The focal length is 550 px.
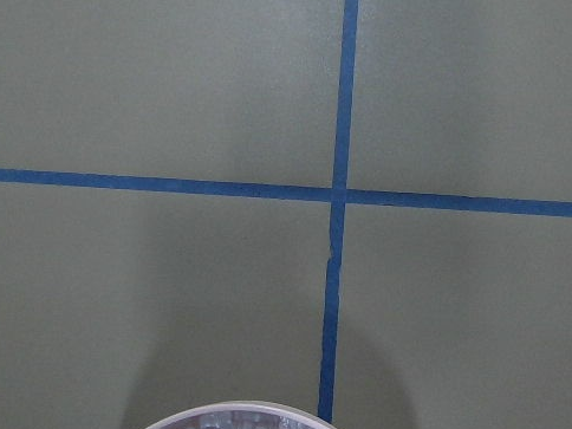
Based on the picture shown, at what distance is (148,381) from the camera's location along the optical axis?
389mm

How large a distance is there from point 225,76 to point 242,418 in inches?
9.29

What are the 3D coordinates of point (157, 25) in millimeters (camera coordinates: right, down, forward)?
(-98, -145, 409)

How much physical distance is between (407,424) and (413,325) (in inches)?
2.55

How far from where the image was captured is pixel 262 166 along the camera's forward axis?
1.293 ft

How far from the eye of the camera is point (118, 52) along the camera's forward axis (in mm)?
410

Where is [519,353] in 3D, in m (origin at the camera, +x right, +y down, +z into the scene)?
(0.154, 0.092, 0.370)

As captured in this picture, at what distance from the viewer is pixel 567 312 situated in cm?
37.0

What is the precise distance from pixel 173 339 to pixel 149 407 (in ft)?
0.160

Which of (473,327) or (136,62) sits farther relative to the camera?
(136,62)

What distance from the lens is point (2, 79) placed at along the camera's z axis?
417 millimetres

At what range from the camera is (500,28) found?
387 millimetres

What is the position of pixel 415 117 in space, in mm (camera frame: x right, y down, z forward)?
(92, -69, 387)

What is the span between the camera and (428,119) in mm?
386

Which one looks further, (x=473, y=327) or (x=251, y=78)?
(x=251, y=78)

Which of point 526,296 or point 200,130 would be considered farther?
point 200,130

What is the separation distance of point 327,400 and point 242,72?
240mm

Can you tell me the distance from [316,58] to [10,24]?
244 mm

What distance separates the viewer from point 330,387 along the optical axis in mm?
378

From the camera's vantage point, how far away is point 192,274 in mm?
392
